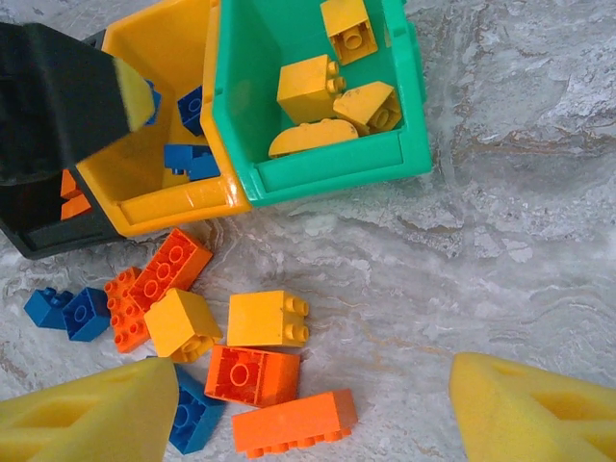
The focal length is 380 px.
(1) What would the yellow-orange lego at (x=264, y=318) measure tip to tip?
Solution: 4.7 centimeters
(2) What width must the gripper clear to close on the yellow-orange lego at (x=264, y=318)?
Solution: 3.1 centimeters
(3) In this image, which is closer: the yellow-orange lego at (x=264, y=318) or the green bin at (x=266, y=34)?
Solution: The yellow-orange lego
